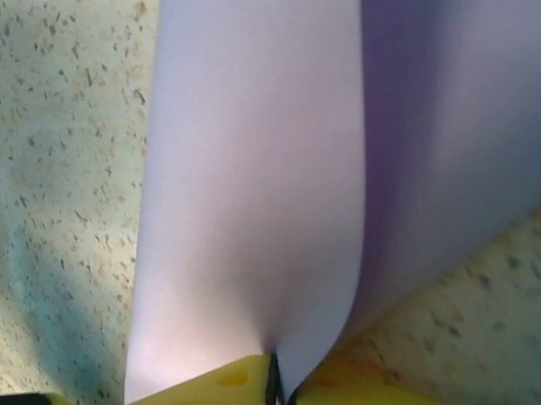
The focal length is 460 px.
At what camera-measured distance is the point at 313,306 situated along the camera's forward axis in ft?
0.276

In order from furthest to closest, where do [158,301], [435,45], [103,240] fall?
[103,240], [158,301], [435,45]

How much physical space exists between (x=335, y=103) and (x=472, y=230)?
2.8 cm

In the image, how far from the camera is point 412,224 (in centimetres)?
7.1

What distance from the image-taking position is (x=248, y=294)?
0.092 m

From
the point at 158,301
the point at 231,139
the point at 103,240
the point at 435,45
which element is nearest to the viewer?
the point at 435,45

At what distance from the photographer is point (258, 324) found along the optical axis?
93 mm

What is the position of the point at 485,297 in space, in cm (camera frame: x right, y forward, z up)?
(3.2, 6.8, -1.4)

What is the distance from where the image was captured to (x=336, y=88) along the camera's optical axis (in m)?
0.072

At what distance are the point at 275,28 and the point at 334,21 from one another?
1.1 centimetres

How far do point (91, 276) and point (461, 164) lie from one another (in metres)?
0.120

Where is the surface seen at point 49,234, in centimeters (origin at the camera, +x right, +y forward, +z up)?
(-7.6, 15.8, -1.1)

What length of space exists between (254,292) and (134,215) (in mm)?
48

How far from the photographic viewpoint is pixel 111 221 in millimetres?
131

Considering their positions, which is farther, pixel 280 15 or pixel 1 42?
pixel 1 42

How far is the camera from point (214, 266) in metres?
0.096

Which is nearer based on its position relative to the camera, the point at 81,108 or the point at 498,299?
the point at 498,299

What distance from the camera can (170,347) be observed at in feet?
0.371

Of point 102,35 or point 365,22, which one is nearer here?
point 365,22

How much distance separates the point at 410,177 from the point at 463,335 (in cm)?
2.7

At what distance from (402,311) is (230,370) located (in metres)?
0.032

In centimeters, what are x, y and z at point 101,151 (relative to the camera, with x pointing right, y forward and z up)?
(-4.6, 12.6, 1.4)

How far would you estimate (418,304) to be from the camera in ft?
0.248
